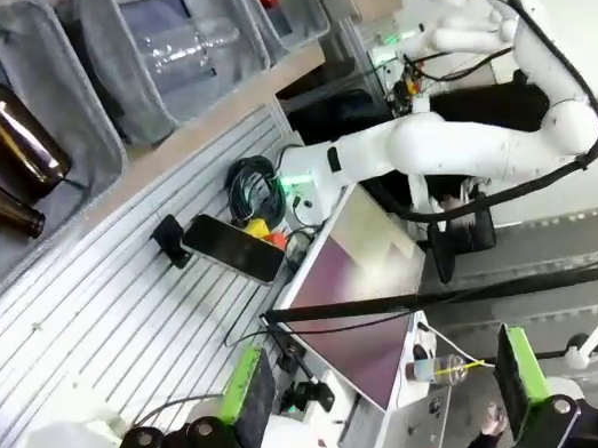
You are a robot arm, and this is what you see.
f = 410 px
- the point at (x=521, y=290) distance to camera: 47.7 cm
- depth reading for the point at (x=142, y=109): 41.9 cm
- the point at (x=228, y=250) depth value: 64.6 cm
